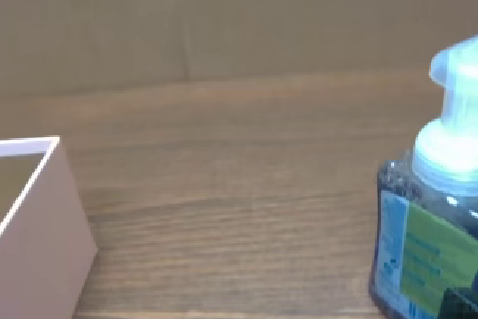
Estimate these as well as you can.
Left or right: which way must the jaws travel to line up with the dark soap bottle seen at column 455, row 224? -> right
How far forward must the end effector still travel before its fingertips draw even with the dark soap bottle seen at column 455, row 224 in cm? No need to be exact. -> 11
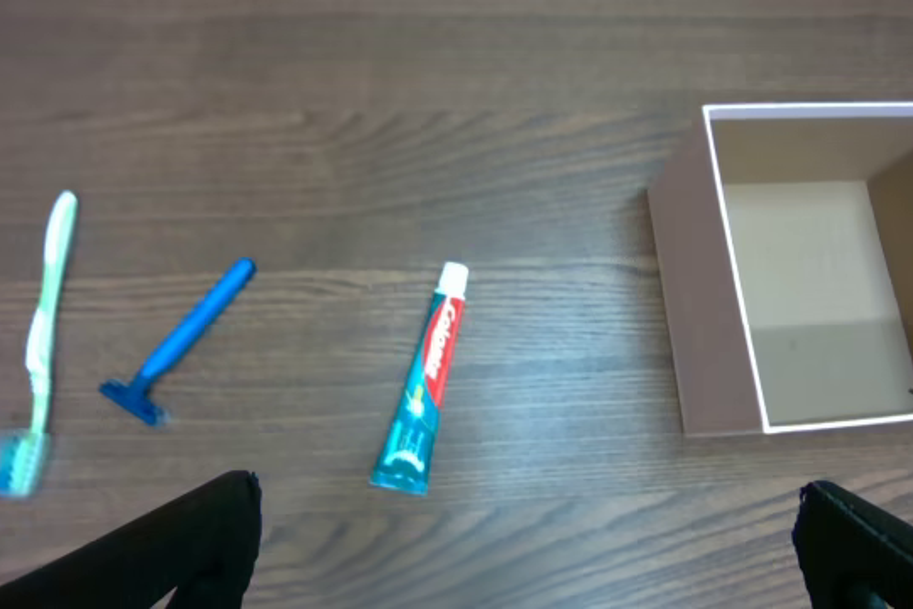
Left or right: which way must the jaws travel to line up with the toothpaste tube seen at column 425, row 379? -> left
How far forward must the end effector still travel before its fingertips draw even with the toothbrush seen at column 44, row 322 in cm? No need to be exact. -> 23
